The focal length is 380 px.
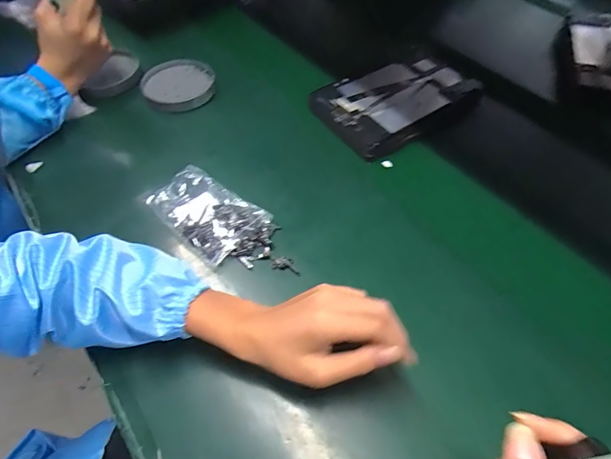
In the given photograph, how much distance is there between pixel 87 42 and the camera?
1.715 feet

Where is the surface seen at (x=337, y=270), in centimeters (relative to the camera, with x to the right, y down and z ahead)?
(3.7, 4.7, 43.6)

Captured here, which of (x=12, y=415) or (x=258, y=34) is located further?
(x=12, y=415)

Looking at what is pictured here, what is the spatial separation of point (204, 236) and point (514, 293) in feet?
1.19

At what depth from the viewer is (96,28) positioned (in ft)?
1.69

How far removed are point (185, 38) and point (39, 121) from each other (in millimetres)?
408

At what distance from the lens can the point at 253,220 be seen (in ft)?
1.52

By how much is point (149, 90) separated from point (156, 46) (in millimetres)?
250

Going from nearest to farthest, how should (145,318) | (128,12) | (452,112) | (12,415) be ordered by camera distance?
(145,318)
(452,112)
(128,12)
(12,415)

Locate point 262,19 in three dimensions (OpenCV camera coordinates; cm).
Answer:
(-14.3, -70.2, 126.5)

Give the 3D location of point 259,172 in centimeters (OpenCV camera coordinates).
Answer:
(-6.7, -8.2, 54.6)

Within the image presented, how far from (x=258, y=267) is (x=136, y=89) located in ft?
1.34

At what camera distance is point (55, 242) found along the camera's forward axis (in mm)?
356

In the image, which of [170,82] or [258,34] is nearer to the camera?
[170,82]

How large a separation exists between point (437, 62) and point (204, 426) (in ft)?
2.04

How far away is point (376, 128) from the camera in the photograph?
544mm

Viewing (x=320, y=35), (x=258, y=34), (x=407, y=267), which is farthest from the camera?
(x=320, y=35)

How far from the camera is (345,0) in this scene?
133.3cm

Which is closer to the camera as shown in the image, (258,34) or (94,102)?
(94,102)

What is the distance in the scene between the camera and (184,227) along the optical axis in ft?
1.51

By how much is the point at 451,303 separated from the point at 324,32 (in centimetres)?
131.4

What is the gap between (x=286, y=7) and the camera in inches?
50.30

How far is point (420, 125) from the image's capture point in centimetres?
56.6
